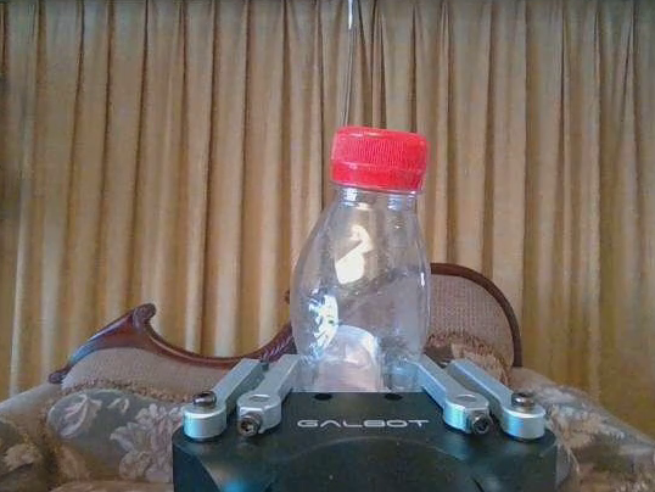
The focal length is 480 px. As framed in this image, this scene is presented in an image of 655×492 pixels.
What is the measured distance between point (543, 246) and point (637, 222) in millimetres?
451

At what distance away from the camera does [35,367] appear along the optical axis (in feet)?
7.494

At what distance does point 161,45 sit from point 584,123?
2062 millimetres

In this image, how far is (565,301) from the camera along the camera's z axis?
224.4 centimetres

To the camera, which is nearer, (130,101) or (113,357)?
(113,357)

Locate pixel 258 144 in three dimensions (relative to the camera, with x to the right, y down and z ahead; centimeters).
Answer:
(-32.8, -48.5, 226.6)

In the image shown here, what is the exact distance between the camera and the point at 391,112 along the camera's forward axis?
7.424 feet

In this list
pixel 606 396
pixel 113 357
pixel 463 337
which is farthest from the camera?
pixel 606 396

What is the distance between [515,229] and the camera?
2.222 metres

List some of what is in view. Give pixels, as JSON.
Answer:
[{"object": "empty clear plastic bottle", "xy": [362, 281]}]

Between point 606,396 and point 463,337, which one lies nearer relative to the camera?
point 463,337

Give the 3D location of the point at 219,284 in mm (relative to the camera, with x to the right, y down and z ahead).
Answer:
(-511, 182, 2256)

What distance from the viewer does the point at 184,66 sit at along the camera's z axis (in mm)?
2297

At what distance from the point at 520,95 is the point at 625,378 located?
1389 mm

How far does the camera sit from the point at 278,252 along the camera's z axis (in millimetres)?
2247

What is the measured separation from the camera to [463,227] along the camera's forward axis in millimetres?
2255

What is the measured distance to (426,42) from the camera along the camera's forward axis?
2280mm

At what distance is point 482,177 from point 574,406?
1.248 metres
